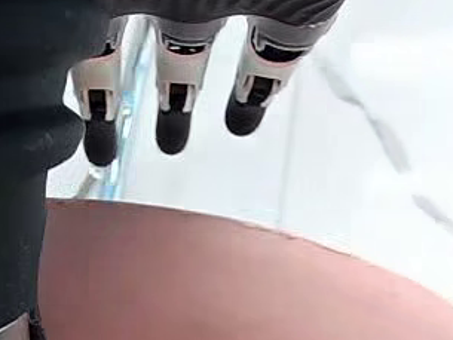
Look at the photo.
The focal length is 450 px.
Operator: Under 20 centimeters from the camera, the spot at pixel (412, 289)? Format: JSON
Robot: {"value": true}
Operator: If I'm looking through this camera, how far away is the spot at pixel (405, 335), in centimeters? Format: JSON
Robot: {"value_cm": 9.4}
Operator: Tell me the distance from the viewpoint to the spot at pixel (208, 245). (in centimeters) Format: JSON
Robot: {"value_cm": 8.8}
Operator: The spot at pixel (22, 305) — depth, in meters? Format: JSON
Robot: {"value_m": 0.058}
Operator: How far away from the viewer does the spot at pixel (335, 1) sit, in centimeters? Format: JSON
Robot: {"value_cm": 9.7}
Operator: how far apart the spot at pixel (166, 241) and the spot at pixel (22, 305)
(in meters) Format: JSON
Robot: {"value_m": 0.034}
